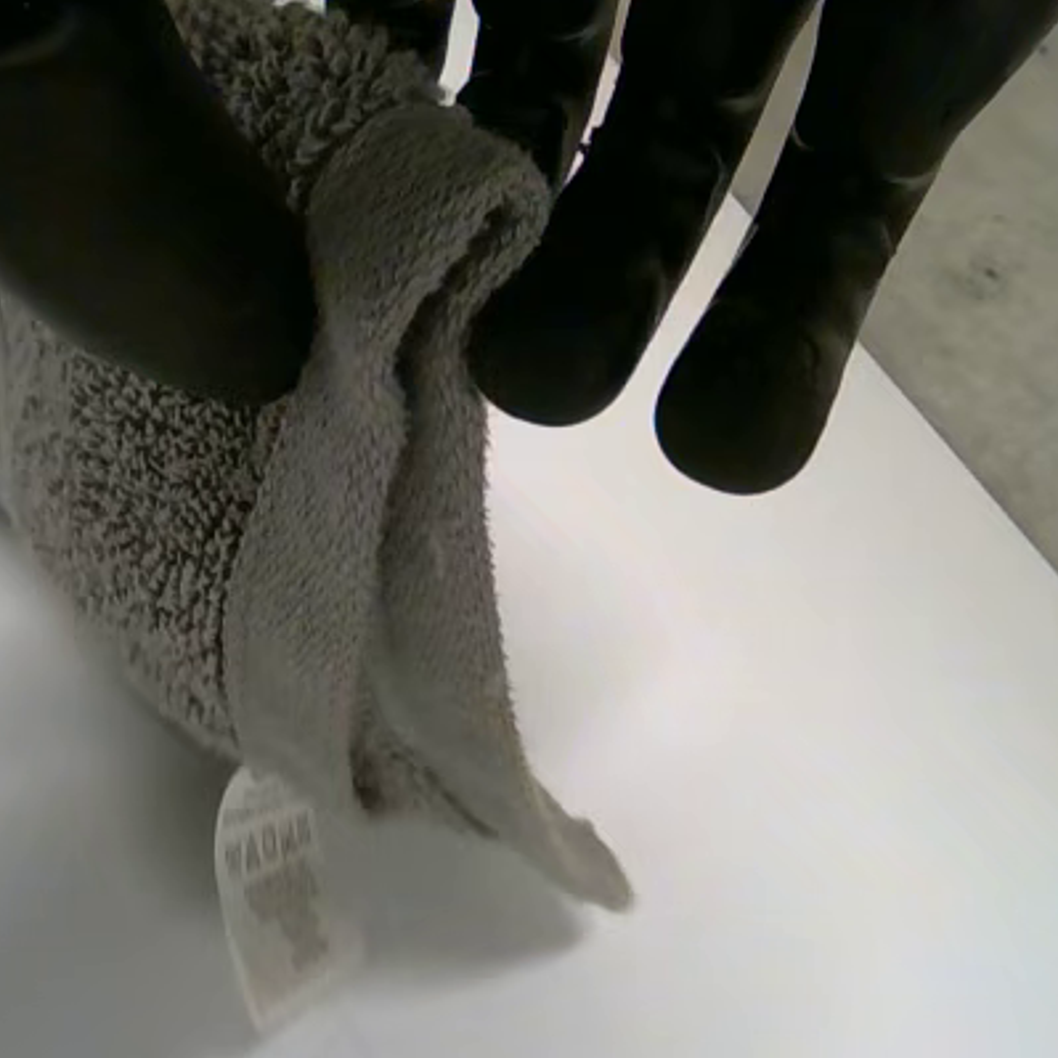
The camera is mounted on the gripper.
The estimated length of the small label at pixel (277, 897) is 2 inches.
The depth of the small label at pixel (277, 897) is 8 inches.
